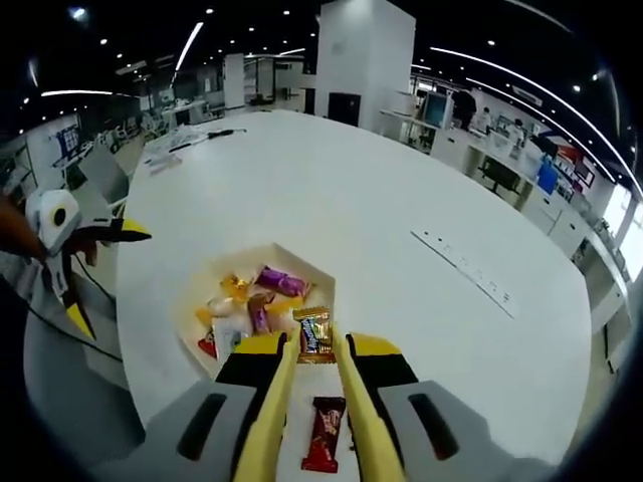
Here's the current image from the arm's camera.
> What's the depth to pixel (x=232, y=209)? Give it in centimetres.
45
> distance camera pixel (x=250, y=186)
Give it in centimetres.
53
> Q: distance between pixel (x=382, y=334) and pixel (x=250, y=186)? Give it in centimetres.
46
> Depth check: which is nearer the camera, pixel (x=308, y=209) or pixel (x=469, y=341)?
pixel (x=469, y=341)
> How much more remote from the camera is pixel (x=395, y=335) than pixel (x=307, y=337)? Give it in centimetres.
13
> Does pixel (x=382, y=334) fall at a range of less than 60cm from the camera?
Yes
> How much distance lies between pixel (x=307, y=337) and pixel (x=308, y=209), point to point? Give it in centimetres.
36
